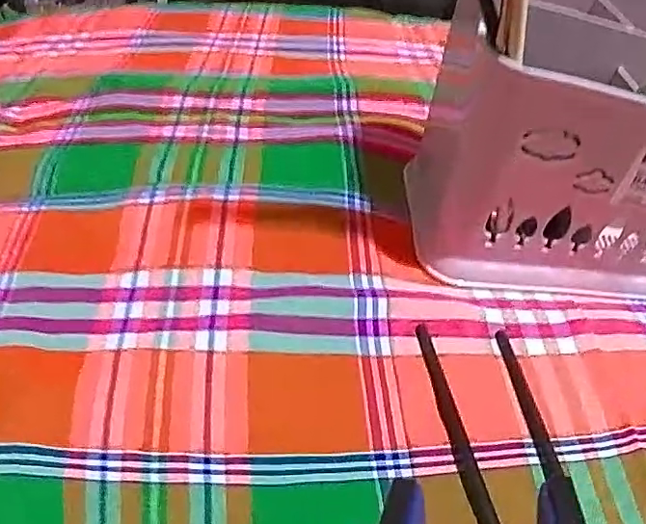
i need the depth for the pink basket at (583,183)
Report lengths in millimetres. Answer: 228
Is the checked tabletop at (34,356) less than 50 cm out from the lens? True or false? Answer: true
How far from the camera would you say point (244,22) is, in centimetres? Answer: 48.8
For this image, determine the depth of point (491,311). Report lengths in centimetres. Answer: 25.1
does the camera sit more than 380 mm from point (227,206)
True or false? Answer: false
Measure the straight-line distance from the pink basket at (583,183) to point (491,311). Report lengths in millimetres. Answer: 69
